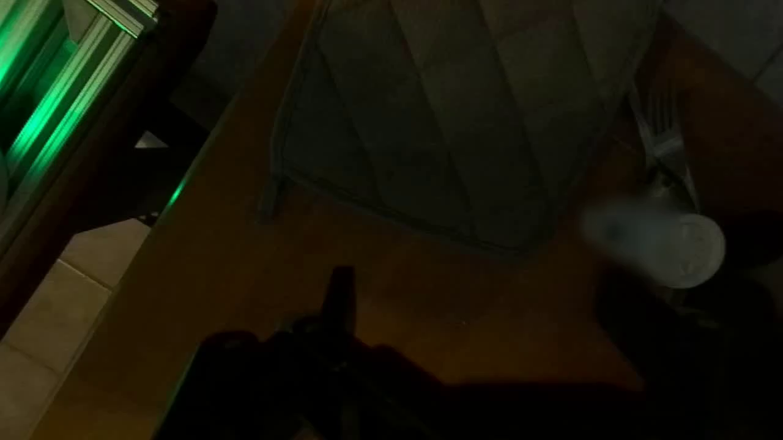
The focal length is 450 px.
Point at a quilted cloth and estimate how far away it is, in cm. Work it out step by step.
Location: (446, 122)
Edge pixels: (292, 77), (604, 130)
Span in the image = √((604 − 292)² + (130 − 77)²) = 316 px
True span ≈ 21.8 cm
Depth = focal length × true span / span in the image = 450 × 21.8 / 316 = 31.0 cm
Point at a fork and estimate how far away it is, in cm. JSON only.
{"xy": [666, 138], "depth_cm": 31.4}
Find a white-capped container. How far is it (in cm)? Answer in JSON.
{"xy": [697, 250], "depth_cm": 28.1}
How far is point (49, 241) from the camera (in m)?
0.49
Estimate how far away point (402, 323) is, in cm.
33.8
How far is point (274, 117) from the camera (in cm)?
31.0
